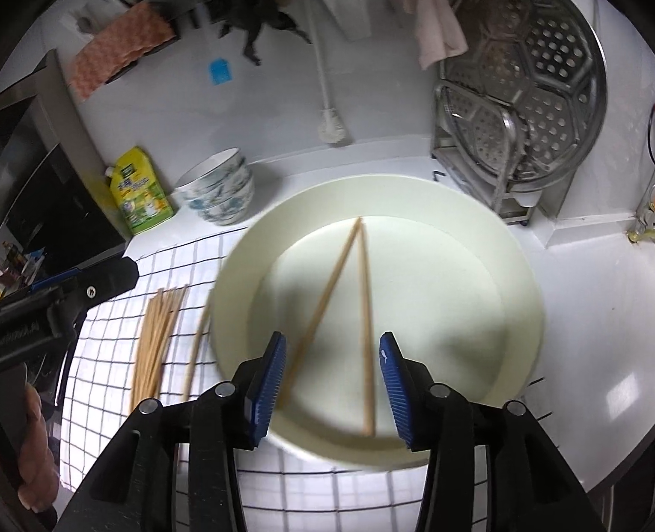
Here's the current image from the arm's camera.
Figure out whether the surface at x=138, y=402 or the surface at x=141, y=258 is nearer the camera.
the surface at x=138, y=402
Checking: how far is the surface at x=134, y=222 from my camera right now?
18.5 inches
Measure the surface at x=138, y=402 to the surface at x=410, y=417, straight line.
13.4 inches
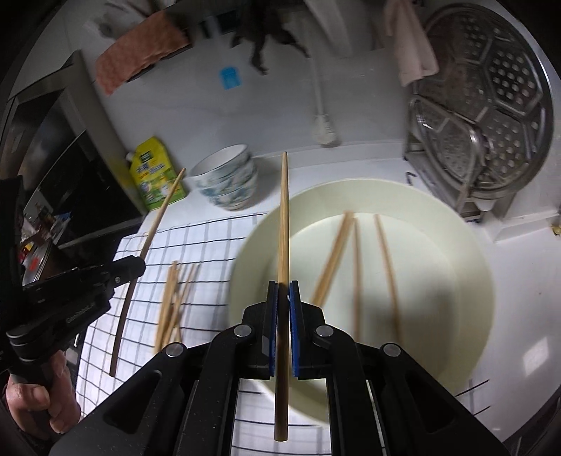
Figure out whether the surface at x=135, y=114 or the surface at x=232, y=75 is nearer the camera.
the surface at x=232, y=75
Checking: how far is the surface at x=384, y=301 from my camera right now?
8.7 inches
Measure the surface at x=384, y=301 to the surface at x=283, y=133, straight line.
14.6 inches
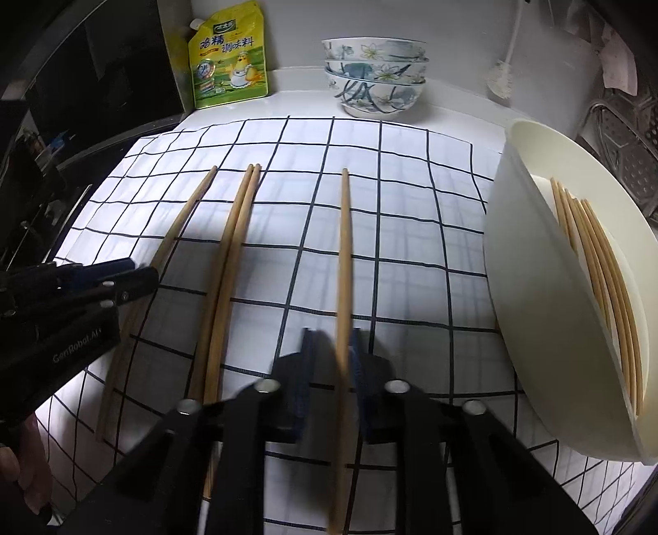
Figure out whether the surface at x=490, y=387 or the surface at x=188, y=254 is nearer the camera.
the surface at x=490, y=387
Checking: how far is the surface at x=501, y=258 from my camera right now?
4.5 inches
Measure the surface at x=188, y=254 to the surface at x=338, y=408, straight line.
5.4 inches
